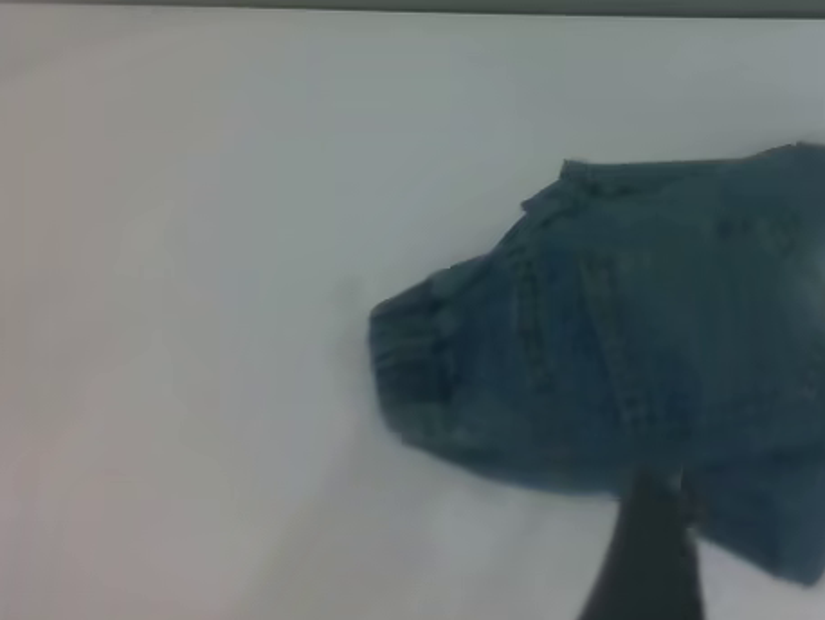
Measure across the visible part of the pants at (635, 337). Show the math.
Physical size ~ 21.5 cm
Edge pixels: (583, 490), (697, 161)
Size in the image = sqrt((697 - 583)**2 + (490 - 161)**2) = 348 px
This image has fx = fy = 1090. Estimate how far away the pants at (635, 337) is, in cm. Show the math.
Depth = focal length * physical size / size in the image = 1090 * 21.5 / 348 = 67.3 cm
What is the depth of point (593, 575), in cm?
64.2
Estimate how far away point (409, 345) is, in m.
0.670
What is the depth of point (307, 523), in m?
0.721
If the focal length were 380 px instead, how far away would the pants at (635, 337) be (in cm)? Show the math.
Depth = focal length * physical size / size in the image = 380 * 21.5 / 348 = 23.5 cm
